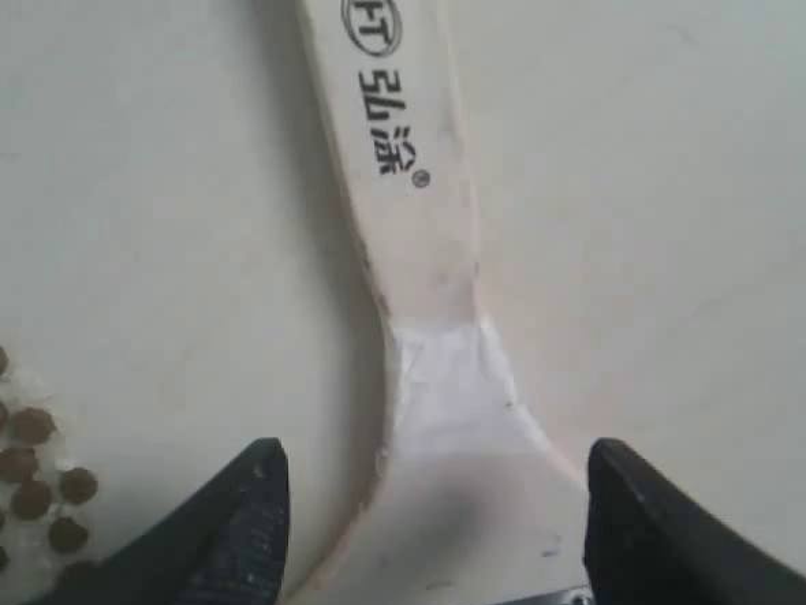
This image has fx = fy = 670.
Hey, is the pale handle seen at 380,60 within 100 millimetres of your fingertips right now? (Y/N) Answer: Y.
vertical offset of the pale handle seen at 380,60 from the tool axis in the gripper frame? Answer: Up: 72 millimetres.
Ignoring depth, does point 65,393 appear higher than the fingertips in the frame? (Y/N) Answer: Y.
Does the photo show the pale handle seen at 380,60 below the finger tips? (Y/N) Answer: N.
